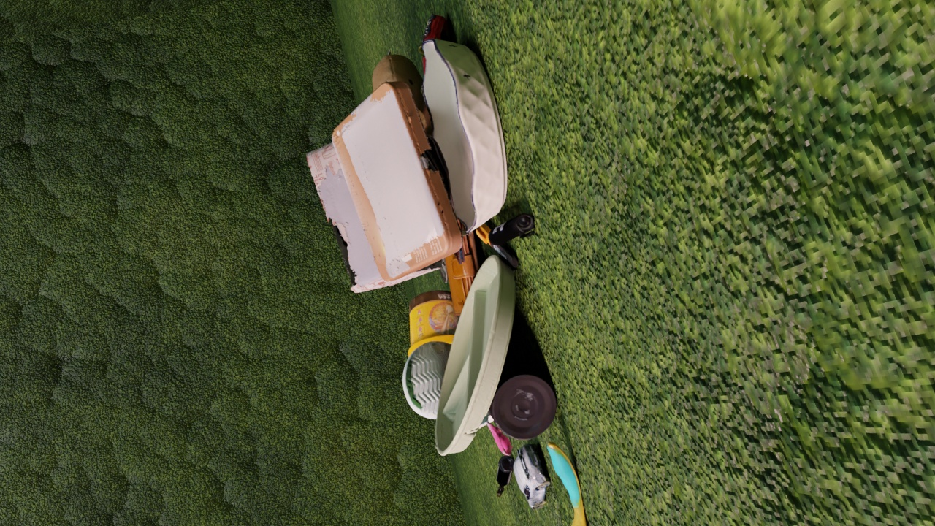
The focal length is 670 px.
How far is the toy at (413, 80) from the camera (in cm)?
89.1
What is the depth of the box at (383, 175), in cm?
74.5
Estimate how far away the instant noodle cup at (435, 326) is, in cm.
123.4
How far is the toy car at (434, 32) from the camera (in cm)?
78.2
